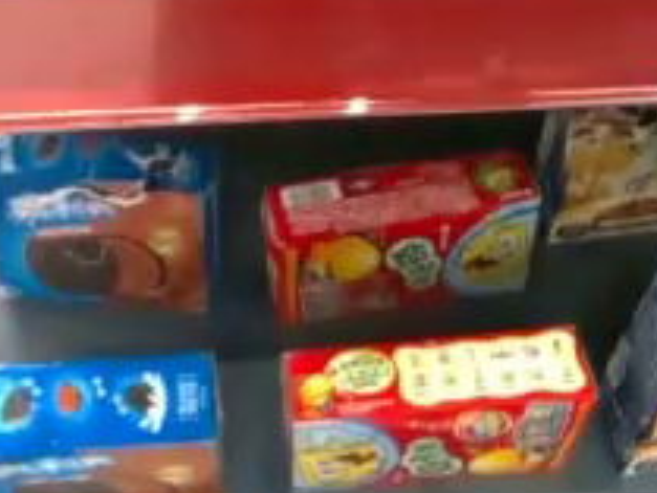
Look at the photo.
farther one between the point at [372, 26] and the point at [369, 397]: the point at [369, 397]
the point at [300, 268] depth value: 55.4 centimeters
distance camera to the point at [67, 274]: 57.8 centimeters
